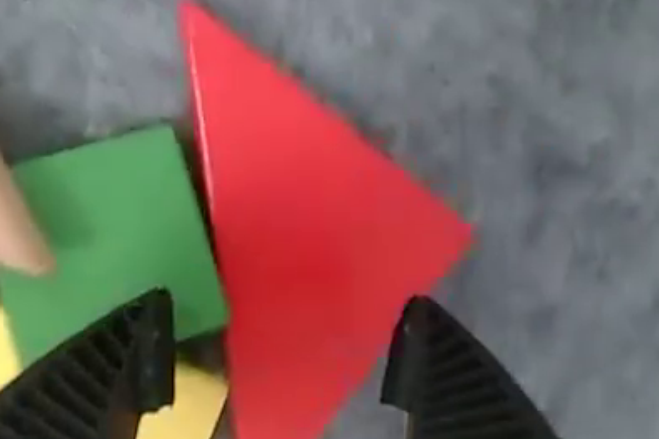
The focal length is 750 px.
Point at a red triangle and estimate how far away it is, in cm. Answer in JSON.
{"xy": [329, 234], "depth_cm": 13.6}
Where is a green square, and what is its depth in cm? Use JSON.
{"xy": [114, 204], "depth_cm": 12.9}
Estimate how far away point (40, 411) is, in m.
0.097
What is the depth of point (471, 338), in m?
0.112
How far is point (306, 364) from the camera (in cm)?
14.0
